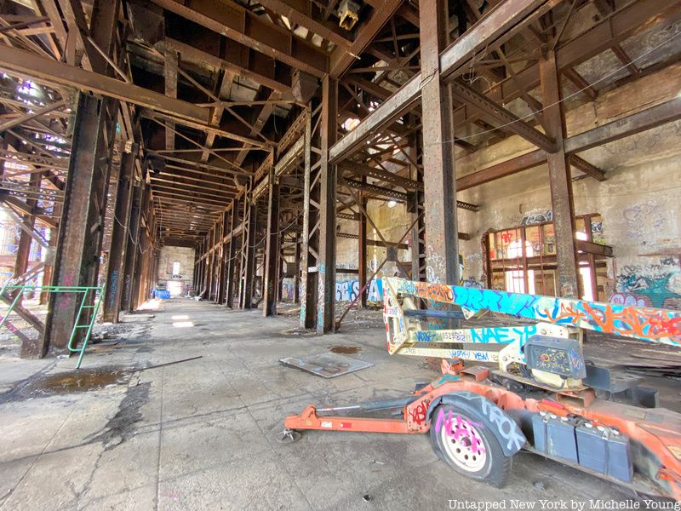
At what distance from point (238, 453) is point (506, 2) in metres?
6.28

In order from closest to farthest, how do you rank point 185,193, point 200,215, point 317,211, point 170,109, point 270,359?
point 270,359 < point 170,109 < point 317,211 < point 185,193 < point 200,215

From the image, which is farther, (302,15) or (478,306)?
(302,15)

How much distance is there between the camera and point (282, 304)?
18.8 m

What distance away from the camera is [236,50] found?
7750mm

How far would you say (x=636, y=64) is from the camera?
341 inches

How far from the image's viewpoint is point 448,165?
449 centimetres

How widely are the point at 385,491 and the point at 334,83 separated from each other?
367 inches

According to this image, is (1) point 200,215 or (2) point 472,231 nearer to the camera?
(2) point 472,231

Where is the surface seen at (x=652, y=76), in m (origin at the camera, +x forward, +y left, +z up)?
(8.67, -9.78, 5.62)

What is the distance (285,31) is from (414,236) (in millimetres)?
7474

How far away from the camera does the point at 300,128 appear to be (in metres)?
10.0

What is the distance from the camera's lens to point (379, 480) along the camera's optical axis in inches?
73.9

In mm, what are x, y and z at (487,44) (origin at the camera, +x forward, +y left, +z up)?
(4180, -2219, 3184)

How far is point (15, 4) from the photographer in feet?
24.2

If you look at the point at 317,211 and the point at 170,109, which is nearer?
the point at 170,109

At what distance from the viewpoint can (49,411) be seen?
2.81 meters

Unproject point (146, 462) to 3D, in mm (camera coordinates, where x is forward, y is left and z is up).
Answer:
(2033, 1424, -1518)

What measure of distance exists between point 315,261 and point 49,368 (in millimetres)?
5895

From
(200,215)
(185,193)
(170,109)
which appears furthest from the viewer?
(200,215)

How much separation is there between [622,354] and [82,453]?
27.3ft

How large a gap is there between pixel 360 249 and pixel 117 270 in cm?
1021

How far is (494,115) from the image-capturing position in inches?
207
